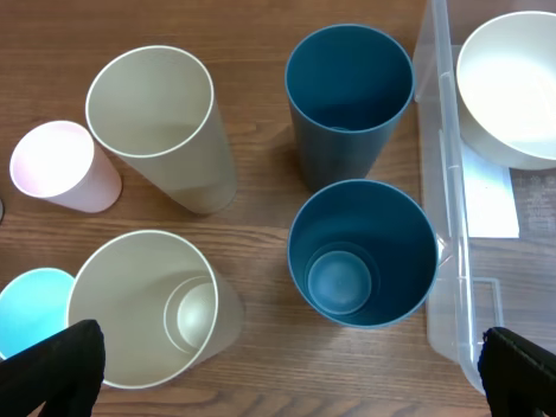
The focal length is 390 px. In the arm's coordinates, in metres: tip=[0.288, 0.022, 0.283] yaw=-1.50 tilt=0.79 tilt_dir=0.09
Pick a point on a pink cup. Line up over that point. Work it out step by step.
Pink cup: pixel (63, 173)
Where the gripper would land: (300, 339)
Error right in the picture ~ -0.226 m
Error up in the picture ~ 0.146 m
Picture right, in the arm's axes = (cos(yaw), sin(yaw)) = (cos(-1.50), sin(-1.50)) = (0.071, -0.997)
Picture up, in the arm's axes = (-sin(yaw), cos(yaw)) = (0.997, 0.071)
Move = error right * picture right + error up * picture up = -0.226 * (0.071, -0.997) + 0.146 * (0.997, 0.071) = (0.130, 0.236) m
Goal = tip + move = (0.288, 0.022) + (0.130, 0.236) = (0.418, 0.258) m
Length of the move = sqrt(0.130**2 + 0.236**2) = 0.269 m
Lined up already (within 0.02 m)? 0.269 >= 0.02, so no
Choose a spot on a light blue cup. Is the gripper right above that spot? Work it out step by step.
Light blue cup: pixel (31, 302)
Where the gripper would land: (300, 339)
Error right in the picture ~ -0.235 m
Error up in the picture ~ 0.028 m
Picture right, in the arm's axes = (cos(yaw), sin(yaw)) = (cos(-1.50), sin(-1.50)) = (0.071, -0.997)
Picture up, in the arm's axes = (-sin(yaw), cos(yaw)) = (0.997, 0.071)
Move = error right * picture right + error up * picture up = -0.235 * (0.071, -0.997) + 0.028 * (0.997, 0.071) = (0.011, 0.236) m
Goal = tip + move = (0.288, 0.022) + (0.011, 0.236) = (0.299, 0.258) m
Length of the move = sqrt(0.011**2 + 0.236**2) = 0.236 m
Lined up (within 0.02 m)? 0.236 >= 0.02, so no
